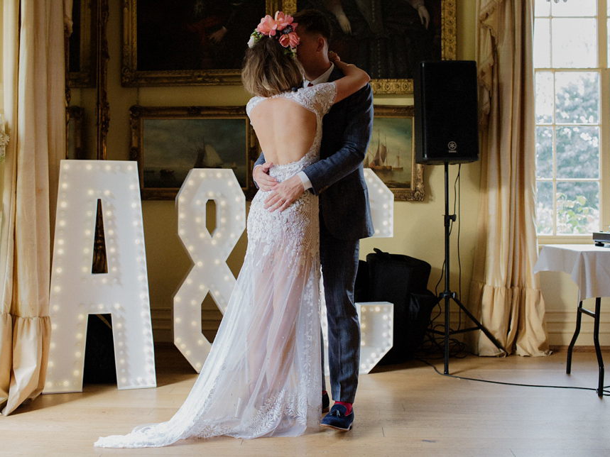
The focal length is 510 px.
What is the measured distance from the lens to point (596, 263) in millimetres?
2519

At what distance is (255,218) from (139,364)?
1218 mm

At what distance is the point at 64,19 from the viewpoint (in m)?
2.88

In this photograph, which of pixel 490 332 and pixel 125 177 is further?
pixel 490 332

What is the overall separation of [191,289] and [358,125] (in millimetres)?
1442

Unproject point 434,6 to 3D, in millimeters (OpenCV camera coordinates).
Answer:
(927, -1591, 3624)

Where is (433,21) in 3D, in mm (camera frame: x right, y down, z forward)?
(922, -1485, 3626)

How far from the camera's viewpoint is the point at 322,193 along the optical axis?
2.03 m

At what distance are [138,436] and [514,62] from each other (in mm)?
3231

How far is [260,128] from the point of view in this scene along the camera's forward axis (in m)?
1.99

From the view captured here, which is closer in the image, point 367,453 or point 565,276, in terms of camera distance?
point 367,453

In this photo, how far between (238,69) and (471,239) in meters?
2.10

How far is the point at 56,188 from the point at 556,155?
338 cm

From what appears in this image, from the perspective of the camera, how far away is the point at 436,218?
370 centimetres

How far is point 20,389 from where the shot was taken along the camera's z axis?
2.32 m

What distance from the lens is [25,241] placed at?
242cm

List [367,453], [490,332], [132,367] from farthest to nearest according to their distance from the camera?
[490,332], [132,367], [367,453]

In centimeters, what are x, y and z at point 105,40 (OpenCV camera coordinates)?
(-140, -132, 362)

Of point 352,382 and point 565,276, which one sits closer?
point 352,382

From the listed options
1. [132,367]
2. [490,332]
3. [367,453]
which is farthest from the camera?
[490,332]

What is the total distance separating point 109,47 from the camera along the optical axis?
376 centimetres

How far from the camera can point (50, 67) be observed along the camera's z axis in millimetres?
2690

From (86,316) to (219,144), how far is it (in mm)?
1572
